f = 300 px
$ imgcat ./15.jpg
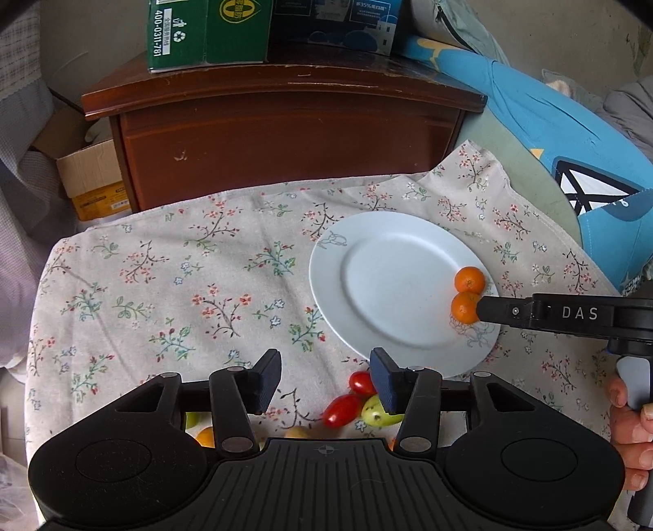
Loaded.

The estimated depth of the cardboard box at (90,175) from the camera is 33.5 centimetres.
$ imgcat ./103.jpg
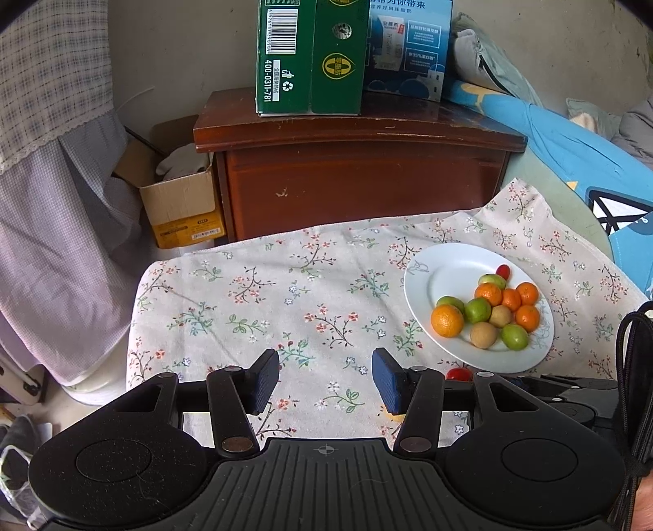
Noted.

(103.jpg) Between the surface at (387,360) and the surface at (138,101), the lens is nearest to the surface at (387,360).
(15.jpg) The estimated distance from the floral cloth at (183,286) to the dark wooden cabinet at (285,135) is 19.6 centimetres.
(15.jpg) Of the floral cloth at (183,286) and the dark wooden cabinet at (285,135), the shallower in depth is the floral cloth.
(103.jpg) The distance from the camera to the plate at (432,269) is 36.5 centimetres.
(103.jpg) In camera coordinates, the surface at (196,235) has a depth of 50.7 centimetres.
